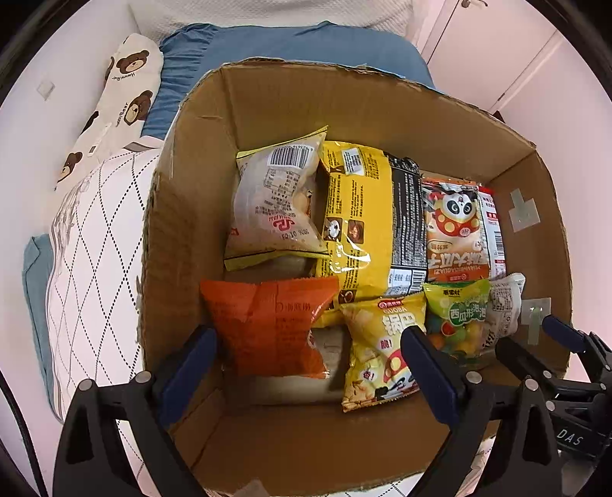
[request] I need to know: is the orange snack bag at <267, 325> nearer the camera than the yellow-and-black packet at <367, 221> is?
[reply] Yes
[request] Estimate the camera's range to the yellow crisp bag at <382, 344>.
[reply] 14.4 cm
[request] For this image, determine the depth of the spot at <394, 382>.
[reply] 13.6 cm
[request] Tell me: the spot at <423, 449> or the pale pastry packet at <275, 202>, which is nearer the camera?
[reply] The spot at <423, 449>
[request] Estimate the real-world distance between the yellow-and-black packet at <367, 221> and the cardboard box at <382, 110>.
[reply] 8.9 cm
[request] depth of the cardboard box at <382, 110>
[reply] 15.4 cm
